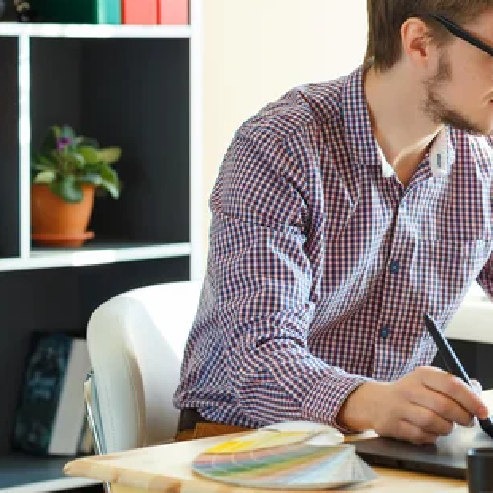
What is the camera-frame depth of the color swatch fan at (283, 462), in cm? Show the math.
Opposite edges: (192, 469), (373, 470)
Real span across the line of sight ~ 21.4 cm
Span in the image = sqrt((373 - 192)**2 + (470 - 469)**2) = 181 px
Focal length ~ 2510 px
Distance = focal length * real span / span in the image = 2510 * 21.4 / 181 = 296.8 cm
